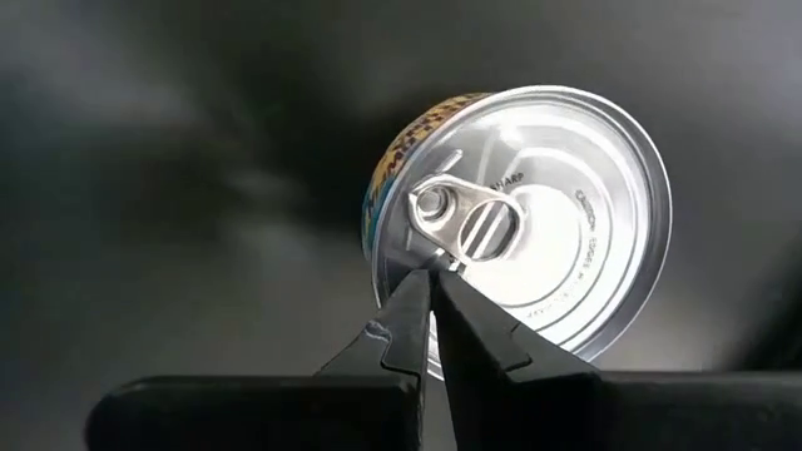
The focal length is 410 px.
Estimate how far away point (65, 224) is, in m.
0.115
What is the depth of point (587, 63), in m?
0.130
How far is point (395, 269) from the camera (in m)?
0.110
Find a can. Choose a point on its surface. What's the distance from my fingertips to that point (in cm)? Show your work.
Where the fingertips would meet: at (439, 292), depth ~ 10.9 cm
Can: at (519, 194), depth ~ 11.2 cm
Forward = object depth - fingertip depth = 11.2 - 10.9 = 0.3 cm
Right of the fingertips ~ 2.2 cm
Down from the fingertips ~ -2.6 cm
Total distance = sqrt(forward**2 + right**2 + down**2) = sqrt(0.3**2 + 2.2**2 + (-2.6)**2) = 3.4 cm
